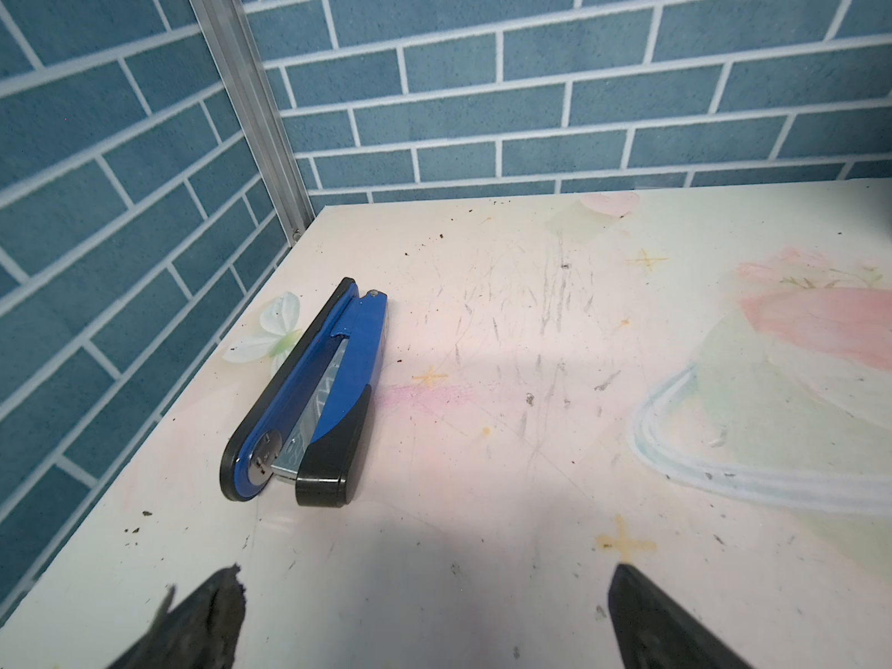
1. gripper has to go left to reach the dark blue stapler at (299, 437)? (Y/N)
Y
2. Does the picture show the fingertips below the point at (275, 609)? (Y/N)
N
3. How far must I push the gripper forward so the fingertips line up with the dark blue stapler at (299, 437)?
approx. 4 inches
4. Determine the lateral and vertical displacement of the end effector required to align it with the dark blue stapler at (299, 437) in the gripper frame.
3 inches left, then 2 inches down
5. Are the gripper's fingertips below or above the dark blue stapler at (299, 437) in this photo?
below
